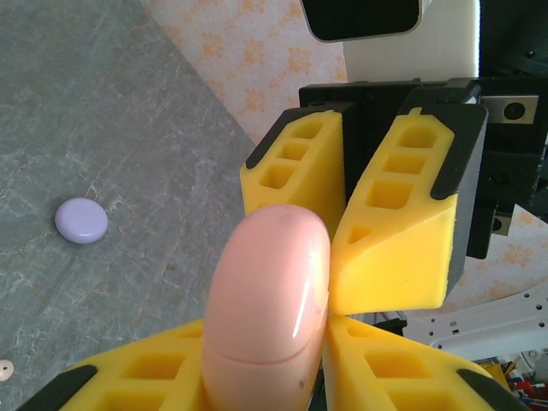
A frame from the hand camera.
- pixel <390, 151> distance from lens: 10 cm
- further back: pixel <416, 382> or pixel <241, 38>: pixel <241, 38>
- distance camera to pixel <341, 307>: 9 cm
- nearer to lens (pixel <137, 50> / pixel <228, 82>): pixel <137, 50>
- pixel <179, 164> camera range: 51 cm
